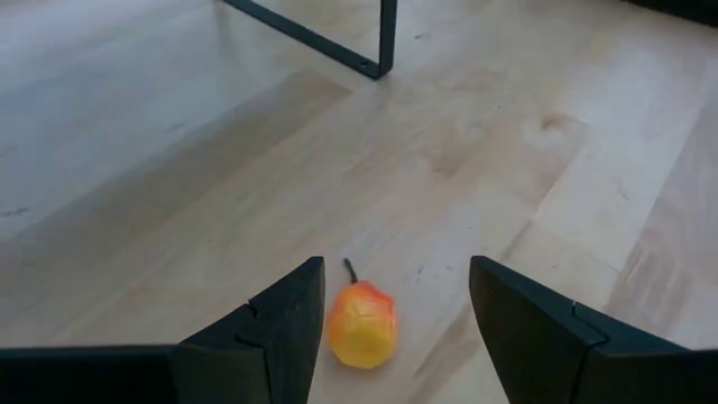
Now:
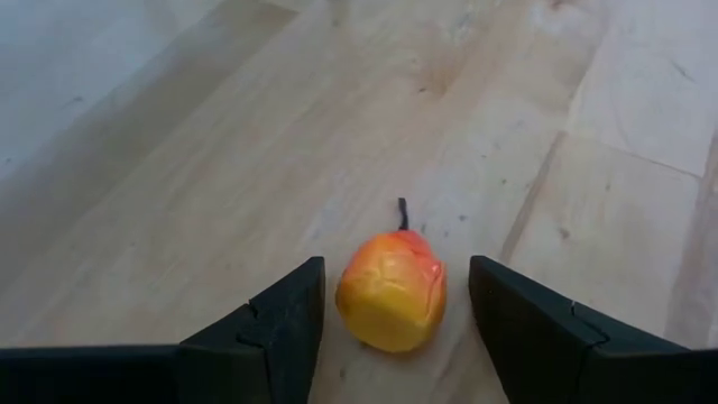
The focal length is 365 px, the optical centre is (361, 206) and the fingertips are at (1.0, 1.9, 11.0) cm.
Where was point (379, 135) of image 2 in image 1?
[399, 197]
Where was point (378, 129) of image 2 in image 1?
[399, 193]
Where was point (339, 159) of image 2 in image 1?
[368, 210]
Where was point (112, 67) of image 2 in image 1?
[203, 107]
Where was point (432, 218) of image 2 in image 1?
[428, 264]
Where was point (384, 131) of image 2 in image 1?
[403, 195]
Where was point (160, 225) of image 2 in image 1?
[229, 234]
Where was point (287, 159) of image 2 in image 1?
[329, 202]
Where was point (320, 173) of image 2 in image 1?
[352, 217]
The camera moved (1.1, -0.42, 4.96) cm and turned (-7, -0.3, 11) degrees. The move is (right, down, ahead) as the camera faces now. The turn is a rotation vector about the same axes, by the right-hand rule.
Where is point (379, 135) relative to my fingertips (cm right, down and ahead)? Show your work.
Same point in image 1: (399, 197)
Lens distortion: small
Corrected for the turn = (399, 197) rotated by (7, 0.3, -11) degrees = (395, 145)
Parallax in x = 395 - 379 = 16 px
Pixels from centre = 395 - 361 = 34 px
Depth = (focal length * move right - pixels from centre * move ahead) / parallax = (365 * 1.1 - 34 * 4.96) / 16 = (401.5 - 168.64) / 16 = 232.86 / 16 = 14.6 cm
Right of the camera = (x - centre x) * depth / focal length = (379 - 361) * 14.6 / 365 = 0.7 cm
Down from the camera = (y - centre y) * depth / focal length = (135 - 206) * 14.6 / 365 = -2.8 cm
From the fingertips = (right, down, depth) - fingertips = (0.7, -2.8, 14.6) - (1.0, 1.9, 11.0) = (-0.3, -4.7, 3.6) cm
Would closing now pinch that exact spot? no
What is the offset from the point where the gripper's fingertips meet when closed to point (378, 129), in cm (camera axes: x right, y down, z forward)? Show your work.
Same point in image 1: (399, 193)
Lens distortion: small
Corrected for the turn = (399, 193) rotated by (7, 0.3, -11) degrees = (394, 141)
Parallax in x = 394 - 378 = 16 px
Pixels from centre = 394 - 361 = 33 px
Depth = (focal length * move right - pixels from centre * move ahead) / parallax = (365 * 1.1 - 33 * 4.96) / 16 = (401.5 - 163.68) / 16 = 237.82 / 16 = 14.9 cm
Right of the camera = (x - centre x) * depth / focal length = (378 - 361) * 14.9 / 365 = 0.7 cm
Down from the camera = (y - centre y) * depth / focal length = (129 - 206) * 14.9 / 365 = -3.1 cm
From the fingertips = (right, down, depth) - fingertips = (0.7, -3.1, 14.9) - (1.0, 1.9, 11.0) = (-0.3, -5.0, 3.9) cm
Would closing now pinch that exact spot? no
